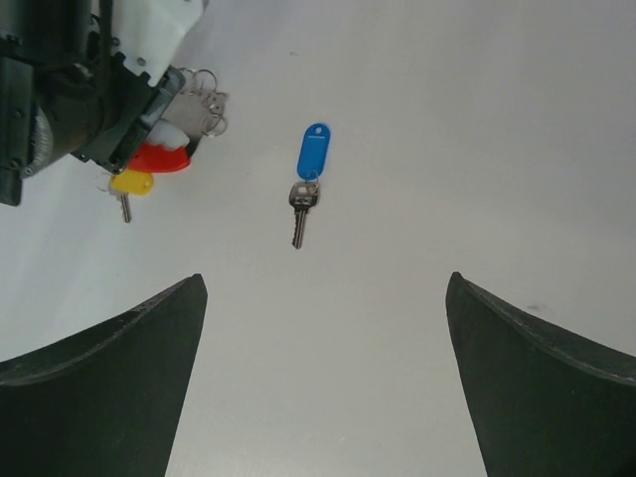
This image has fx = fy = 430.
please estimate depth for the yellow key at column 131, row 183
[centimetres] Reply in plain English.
The distance between the lens and the yellow key at column 131, row 183 is 40.6cm.

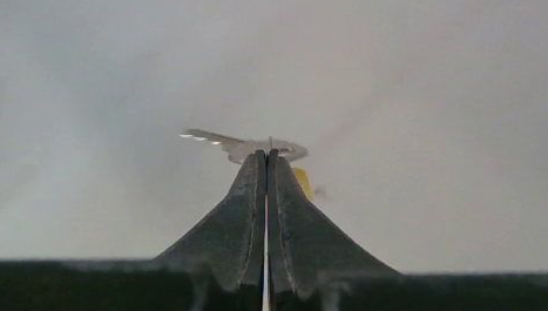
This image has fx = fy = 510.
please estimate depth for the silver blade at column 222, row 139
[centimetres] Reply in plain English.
The distance between the lens and the silver blade at column 222, row 139 is 39.6cm.

